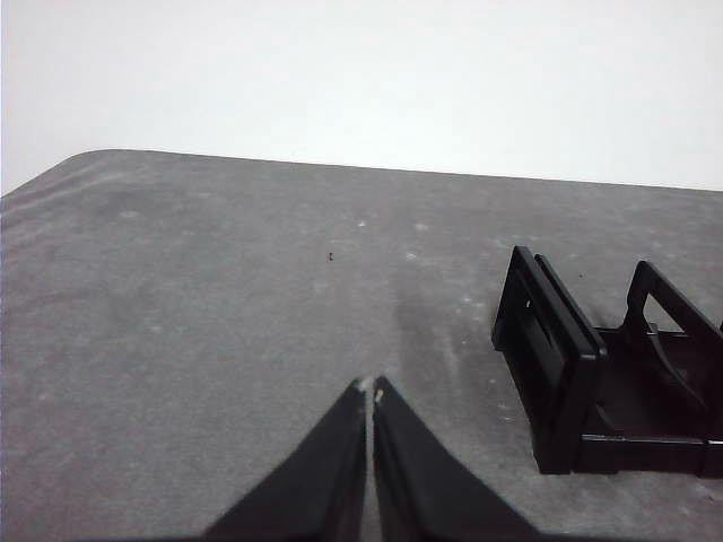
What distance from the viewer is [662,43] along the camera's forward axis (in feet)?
2.114

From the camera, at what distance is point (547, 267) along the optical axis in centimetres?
31.8

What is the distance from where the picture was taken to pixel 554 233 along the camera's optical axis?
57.0 centimetres

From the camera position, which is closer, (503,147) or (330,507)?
(330,507)

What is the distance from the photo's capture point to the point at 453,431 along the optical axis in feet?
0.982

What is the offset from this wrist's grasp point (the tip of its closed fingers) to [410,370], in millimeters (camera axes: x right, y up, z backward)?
(26, -37, -221)

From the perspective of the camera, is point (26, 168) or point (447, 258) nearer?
point (447, 258)

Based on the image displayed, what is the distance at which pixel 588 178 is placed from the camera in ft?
2.401

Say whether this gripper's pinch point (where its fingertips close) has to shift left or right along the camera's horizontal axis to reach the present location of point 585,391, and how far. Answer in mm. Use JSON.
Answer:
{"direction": "right", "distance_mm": 104}

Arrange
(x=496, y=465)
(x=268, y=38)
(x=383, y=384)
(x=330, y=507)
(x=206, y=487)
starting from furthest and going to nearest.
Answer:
(x=268, y=38) → (x=496, y=465) → (x=206, y=487) → (x=383, y=384) → (x=330, y=507)

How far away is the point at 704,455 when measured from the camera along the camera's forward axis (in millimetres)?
279

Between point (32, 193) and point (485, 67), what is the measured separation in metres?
0.557

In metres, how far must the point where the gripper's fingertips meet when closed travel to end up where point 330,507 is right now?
0.049

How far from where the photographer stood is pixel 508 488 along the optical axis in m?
0.267

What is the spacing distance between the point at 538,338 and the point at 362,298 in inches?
6.18

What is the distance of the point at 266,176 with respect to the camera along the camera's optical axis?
2.199 feet

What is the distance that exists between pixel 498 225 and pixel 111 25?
0.538 m

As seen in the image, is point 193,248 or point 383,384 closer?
point 383,384

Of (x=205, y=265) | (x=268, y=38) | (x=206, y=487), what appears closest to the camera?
(x=206, y=487)

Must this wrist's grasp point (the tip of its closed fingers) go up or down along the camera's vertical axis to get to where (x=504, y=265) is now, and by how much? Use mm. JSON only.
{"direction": "up", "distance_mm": 35}

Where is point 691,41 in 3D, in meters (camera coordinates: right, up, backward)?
(0.403, 0.289, -0.642)

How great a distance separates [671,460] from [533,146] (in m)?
0.514

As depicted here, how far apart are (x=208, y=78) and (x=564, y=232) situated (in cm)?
48.6

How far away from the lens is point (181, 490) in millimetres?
253

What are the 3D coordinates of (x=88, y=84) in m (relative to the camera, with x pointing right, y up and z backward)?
(-0.370, 0.247, -0.678)

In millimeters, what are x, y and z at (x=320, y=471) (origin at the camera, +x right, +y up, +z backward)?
(-8, -32, -82)

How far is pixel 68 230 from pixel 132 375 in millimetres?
242
